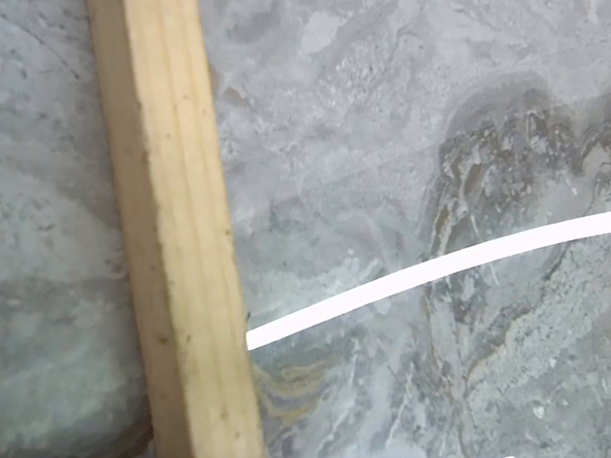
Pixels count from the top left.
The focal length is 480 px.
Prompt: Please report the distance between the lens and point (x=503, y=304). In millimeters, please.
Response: About 175 millimeters

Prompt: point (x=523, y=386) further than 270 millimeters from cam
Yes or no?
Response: No

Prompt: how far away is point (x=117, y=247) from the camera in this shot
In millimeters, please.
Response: About 96 millimeters

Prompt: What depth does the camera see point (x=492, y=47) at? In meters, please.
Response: About 0.181 meters

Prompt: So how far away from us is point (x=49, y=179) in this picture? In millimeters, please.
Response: About 90 millimeters

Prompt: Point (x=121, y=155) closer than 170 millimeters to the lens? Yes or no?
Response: Yes

